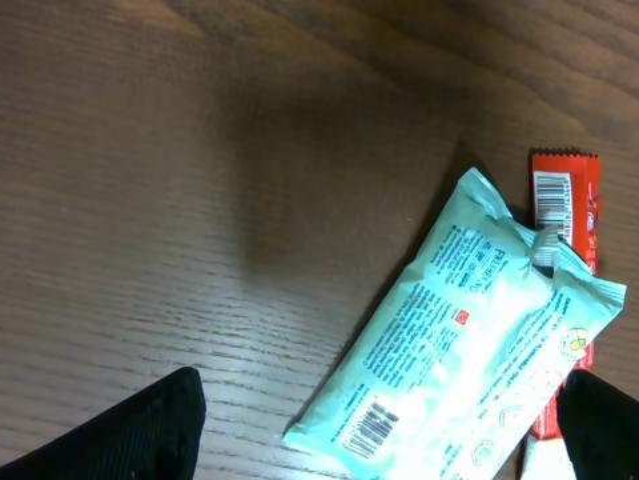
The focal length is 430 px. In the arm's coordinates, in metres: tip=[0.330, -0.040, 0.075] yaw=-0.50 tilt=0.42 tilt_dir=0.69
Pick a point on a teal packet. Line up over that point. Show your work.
Teal packet: at (474, 339)
Going straight down, the gripper lands at: (343, 306)
Gap right in the picture ~ 0.048 m
Gap up in the picture ~ -0.008 m
Picture right, in the arm's axes = (cos(yaw), sin(yaw)) = (cos(-0.50), sin(-0.50)) = (0.878, -0.479)
Picture up, in the arm's axes = (-sin(yaw), cos(yaw)) = (0.479, 0.878)
Move = gap right * picture right + gap up * picture up = 0.048 * (0.878, -0.479) + (-0.008) * (0.479, 0.878) = (0.038, -0.030) m
New position = tip + move = (0.330, -0.040) + (0.038, -0.030) = (0.368, -0.070) m
Length of the move = sqrt(0.038**2 + (-0.030)**2) = 0.048 m
Lined up before moving (within 0.02 m)? 0.048 >= 0.02, so no
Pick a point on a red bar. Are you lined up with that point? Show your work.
Red bar: at (571, 200)
Going straight down, the gripper lands at: (343, 306)
Gap right in the picture ~ 0.096 m
Gap up in the picture ~ 0.044 m
Picture right, in the arm's axes = (cos(yaw), sin(yaw)) = (cos(-0.50), sin(-0.50)) = (0.878, -0.479)
Picture up, in the arm's axes = (-sin(yaw), cos(yaw)) = (0.479, 0.878)
Move = gap right * picture right + gap up * picture up = 0.096 * (0.878, -0.479) + 0.044 * (0.479, 0.878) = (0.105, -0.007) m
New position = tip + move = (0.330, -0.040) + (0.105, -0.007) = (0.435, -0.047) m
Length of the move = sqrt(0.105**2 + (-0.007)**2) = 0.105 m
Lined up (within 0.02 m)? 0.105 >= 0.02, so no
